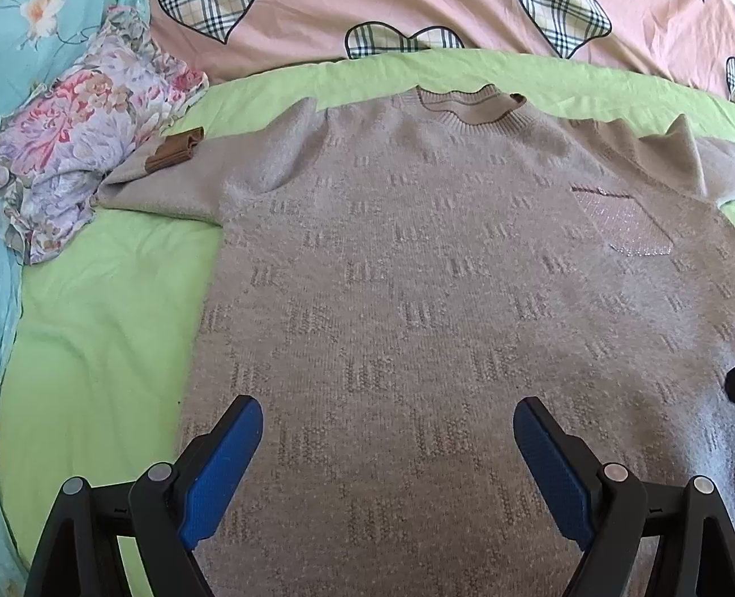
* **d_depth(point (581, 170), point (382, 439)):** 13.8 cm
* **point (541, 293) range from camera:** 19.6 cm
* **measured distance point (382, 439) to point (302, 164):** 25.8 cm
